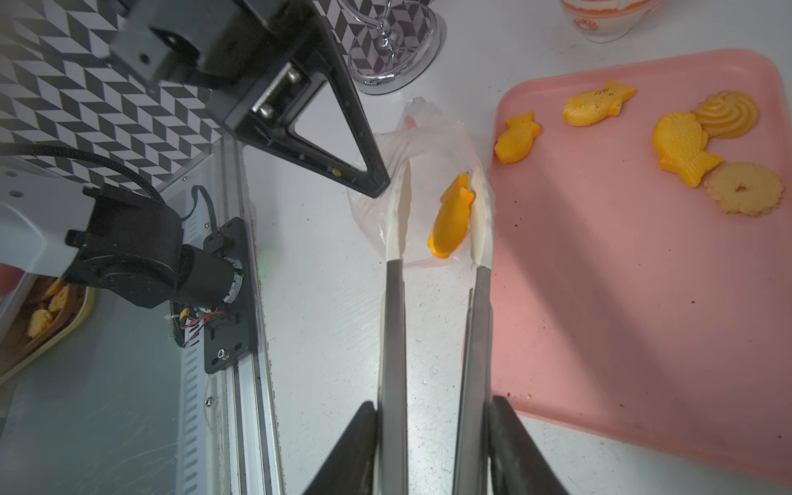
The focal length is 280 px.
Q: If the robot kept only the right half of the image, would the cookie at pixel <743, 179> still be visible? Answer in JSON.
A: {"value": "yes"}
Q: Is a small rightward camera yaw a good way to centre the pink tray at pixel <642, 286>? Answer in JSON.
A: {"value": "yes"}
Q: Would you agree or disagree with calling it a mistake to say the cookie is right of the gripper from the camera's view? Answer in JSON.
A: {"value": "disagree"}
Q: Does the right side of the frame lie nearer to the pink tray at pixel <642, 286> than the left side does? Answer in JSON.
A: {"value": "yes"}
